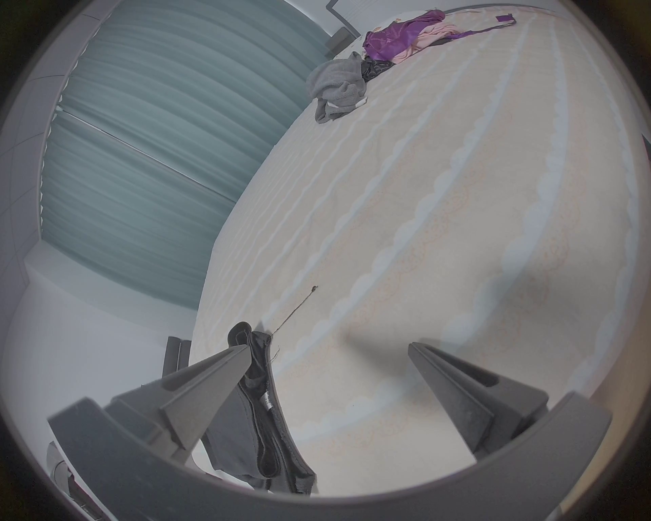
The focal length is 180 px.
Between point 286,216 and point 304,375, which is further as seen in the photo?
point 286,216

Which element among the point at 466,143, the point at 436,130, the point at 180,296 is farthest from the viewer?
the point at 180,296

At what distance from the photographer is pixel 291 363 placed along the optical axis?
0.550 ft

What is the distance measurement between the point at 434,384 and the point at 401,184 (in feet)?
0.532

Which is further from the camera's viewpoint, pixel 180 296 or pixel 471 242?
pixel 180 296

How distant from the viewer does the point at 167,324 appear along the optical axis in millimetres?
1604

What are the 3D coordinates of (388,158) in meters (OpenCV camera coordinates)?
(0.073, -0.119, 0.180)

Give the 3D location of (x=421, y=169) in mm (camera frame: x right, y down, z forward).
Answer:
(92, -86, 143)

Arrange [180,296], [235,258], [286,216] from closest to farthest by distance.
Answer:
[286,216] < [235,258] < [180,296]

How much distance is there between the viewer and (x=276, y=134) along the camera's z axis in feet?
4.023

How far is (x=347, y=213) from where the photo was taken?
196 millimetres

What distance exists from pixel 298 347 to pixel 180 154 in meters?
1.707

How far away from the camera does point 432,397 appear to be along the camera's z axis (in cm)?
7.8

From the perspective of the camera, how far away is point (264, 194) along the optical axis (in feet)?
1.786

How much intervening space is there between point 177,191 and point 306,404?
5.882 feet

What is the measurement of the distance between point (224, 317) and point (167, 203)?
1.560m

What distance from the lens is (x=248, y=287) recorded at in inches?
13.04

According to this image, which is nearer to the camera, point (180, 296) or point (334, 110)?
point (334, 110)

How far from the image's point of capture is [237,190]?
4.566 feet

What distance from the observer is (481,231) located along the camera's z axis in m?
0.092

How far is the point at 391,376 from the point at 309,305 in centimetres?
10.7

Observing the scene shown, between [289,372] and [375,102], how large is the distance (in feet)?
1.493

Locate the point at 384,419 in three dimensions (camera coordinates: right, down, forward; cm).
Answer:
(3.9, 10.6, 8.9)
